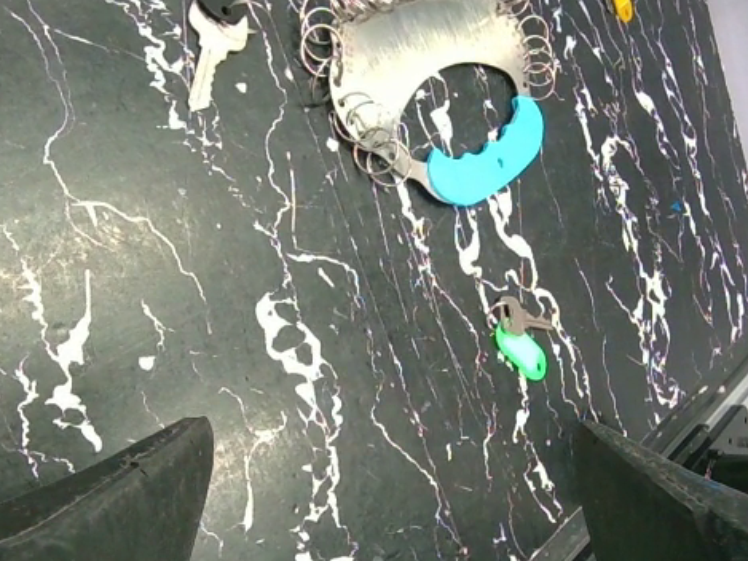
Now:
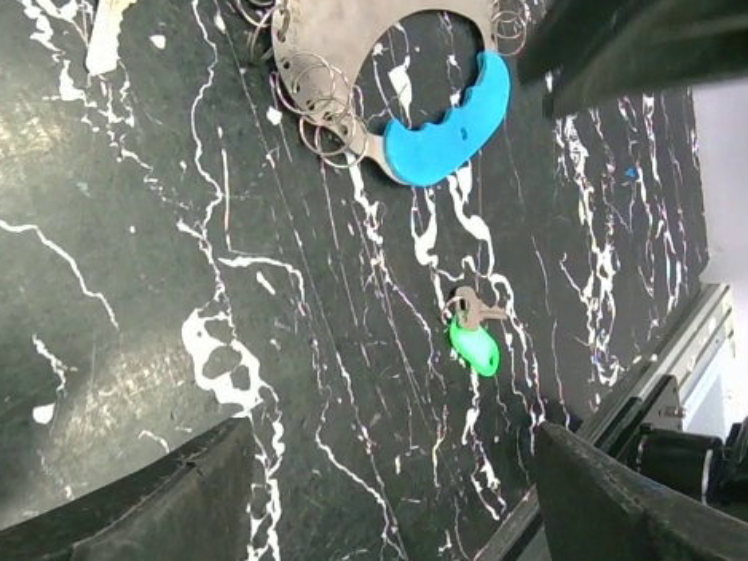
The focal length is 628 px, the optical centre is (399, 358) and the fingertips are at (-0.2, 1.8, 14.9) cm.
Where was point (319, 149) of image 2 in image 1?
[369, 170]
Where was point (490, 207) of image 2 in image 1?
[531, 230]
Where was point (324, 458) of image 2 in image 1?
[379, 434]
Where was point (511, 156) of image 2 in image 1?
[549, 186]
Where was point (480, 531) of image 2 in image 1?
[536, 531]
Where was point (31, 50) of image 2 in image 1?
[150, 93]
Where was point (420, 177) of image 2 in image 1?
[461, 197]
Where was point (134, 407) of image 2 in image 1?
[217, 366]
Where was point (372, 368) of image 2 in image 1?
[422, 360]
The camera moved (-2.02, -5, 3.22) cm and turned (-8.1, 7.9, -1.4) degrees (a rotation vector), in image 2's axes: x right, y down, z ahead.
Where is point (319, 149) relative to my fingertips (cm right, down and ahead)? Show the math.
Same point in image 1: (369, 170)
Lens distortion: small
With the camera's turn undone = (369, 170) rotated by (8.1, -7.9, 1.4) degrees = (283, 62)
Disparity in y = 62 − 149 = -87 px
Pixels from centre = 62 − 358 = -296 px
Depth = (focal length × move down − pixels from centre × move ahead) / disparity = (628 × (-5) − (-296) × 3.22) / (-87) = (-3140 − (-953.12)) / (-87) = -2186.88 / (-87) = 25.1 cm
Right of the camera = (x − centre x) × depth / focal length = (319 − 399) × 25.1 / 628 = -3.2 cm
Down from the camera = (y − centre y) × depth / focal length = (149 − 358) × 25.1 / 628 = -8.4 cm
From the fingertips = (right, down, depth) − fingertips = (-3.2, -8.4, 25.1) − (-0.2, 1.8, 14.9) = (-3.0, -10.2, 10.2) cm
Between the fingers? no
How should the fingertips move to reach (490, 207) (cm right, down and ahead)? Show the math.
Same point in image 1: (531, 230)
Lens distortion: small
With the camera's turn undone = (531, 230) rotated by (8.1, -7.9, 1.4) degrees = (450, 140)
Disparity in y = 140 − 207 = -67 px
Pixels from centre = 140 − 358 = -218 px
Depth = (focal length × move down − pixels from centre × move ahead) / disparity = (628 × (-5) − (-218) × 3.22) / (-67) = (-3140 − (-701.96)) / (-67) = -2438.04 / (-67) = 36.4 cm
Right of the camera = (x − centre x) × depth / focal length = (490 − 399) × 36.4 / 628 = 5.3 cm
Down from the camera = (y − centre y) × depth / focal length = (207 − 358) × 36.4 / 628 = -8.8 cm
From the fingertips = (right, down, depth) − fingertips = (5.3, -8.8, 36.4) − (-0.2, 1.8, 14.9) = (5.5, -10.6, 21.5) cm
Between the fingers? no
